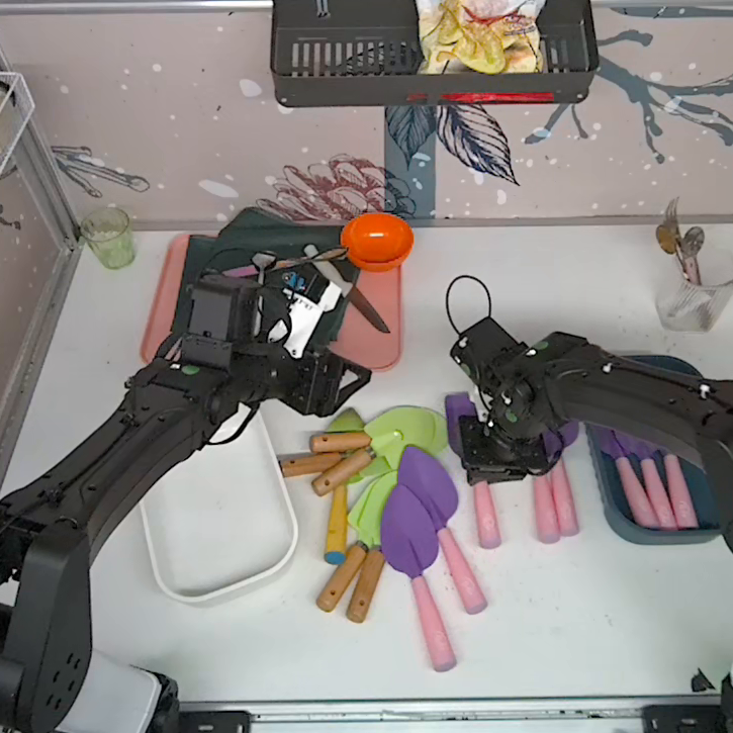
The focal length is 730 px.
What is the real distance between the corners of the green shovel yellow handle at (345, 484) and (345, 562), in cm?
9.5
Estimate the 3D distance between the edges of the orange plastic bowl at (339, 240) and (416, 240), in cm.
11.9
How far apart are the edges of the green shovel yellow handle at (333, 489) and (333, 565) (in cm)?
9.2
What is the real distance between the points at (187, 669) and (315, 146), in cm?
75.3
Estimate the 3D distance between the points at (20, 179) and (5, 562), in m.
0.816
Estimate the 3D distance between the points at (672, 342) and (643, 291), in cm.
10.1
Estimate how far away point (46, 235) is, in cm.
123.9
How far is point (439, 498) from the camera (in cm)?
91.8
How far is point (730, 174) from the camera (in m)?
1.232
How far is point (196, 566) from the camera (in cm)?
86.6
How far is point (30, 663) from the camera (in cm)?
43.0
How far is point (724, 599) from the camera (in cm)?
86.0
